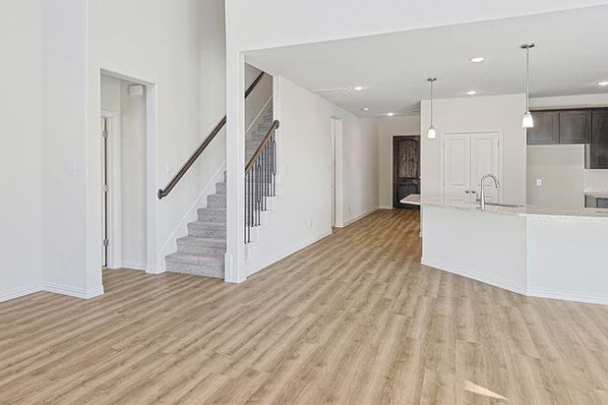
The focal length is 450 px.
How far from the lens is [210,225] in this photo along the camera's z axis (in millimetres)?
6130

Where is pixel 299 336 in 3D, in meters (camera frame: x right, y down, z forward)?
(-0.05, 1.07, 3.65)

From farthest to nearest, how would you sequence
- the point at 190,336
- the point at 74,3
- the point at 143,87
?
the point at 143,87 > the point at 74,3 > the point at 190,336

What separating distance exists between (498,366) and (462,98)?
5.82 m

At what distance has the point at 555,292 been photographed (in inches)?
195

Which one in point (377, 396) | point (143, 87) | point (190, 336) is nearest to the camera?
point (377, 396)

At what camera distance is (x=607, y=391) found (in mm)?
2952

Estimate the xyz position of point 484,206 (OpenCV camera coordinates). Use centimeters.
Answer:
(207, 4, 545)

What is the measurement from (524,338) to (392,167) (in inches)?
414

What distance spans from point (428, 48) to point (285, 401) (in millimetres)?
3768

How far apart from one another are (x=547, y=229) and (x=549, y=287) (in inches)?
23.7

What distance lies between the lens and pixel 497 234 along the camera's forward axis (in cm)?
537

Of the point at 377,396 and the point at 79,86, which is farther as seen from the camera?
the point at 79,86

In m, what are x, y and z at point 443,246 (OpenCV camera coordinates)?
(1.81, 0.56, 6.16)

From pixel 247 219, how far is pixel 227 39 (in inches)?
87.3

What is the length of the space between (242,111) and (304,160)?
7.49ft

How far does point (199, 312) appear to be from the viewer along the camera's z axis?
4.16 meters

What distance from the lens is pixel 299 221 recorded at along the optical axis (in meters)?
7.25

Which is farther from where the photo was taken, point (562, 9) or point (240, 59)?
point (240, 59)

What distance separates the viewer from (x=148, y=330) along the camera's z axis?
3.66 m

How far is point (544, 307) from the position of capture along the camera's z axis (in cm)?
463

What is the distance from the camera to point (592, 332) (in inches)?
156
